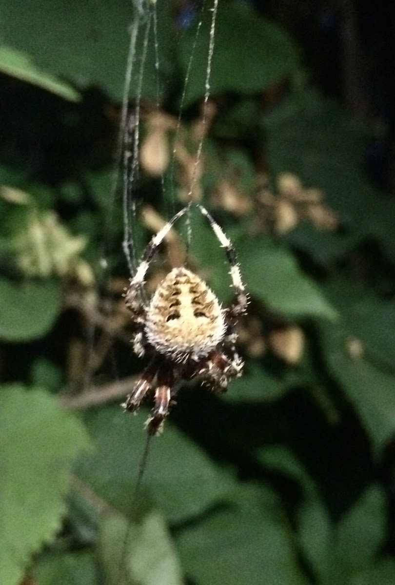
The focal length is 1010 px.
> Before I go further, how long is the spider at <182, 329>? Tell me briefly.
Around 0.032 m, longest side.
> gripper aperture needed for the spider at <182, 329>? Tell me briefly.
Close to 0.015 m.
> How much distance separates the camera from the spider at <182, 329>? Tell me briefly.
Looks like 0.134 m.
